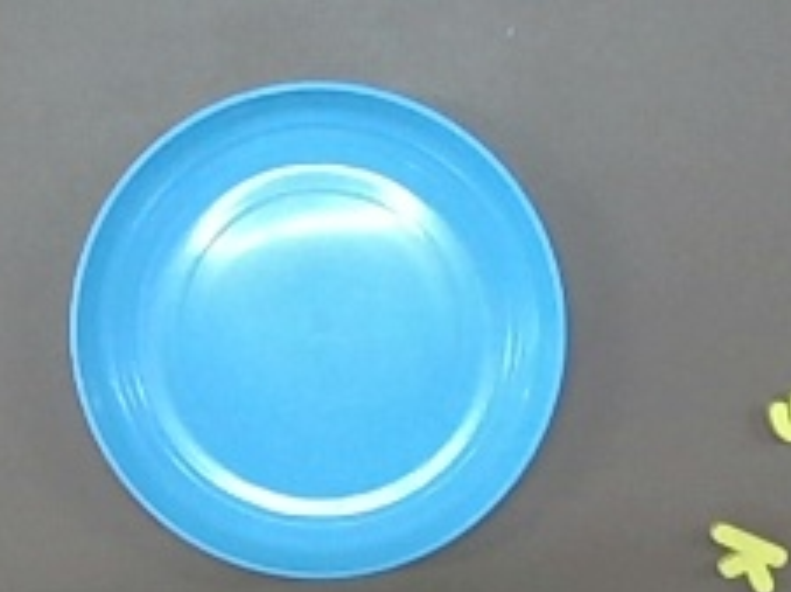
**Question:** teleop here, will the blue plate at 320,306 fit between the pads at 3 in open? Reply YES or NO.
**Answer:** NO

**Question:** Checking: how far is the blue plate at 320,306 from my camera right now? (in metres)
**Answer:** 0.558 m

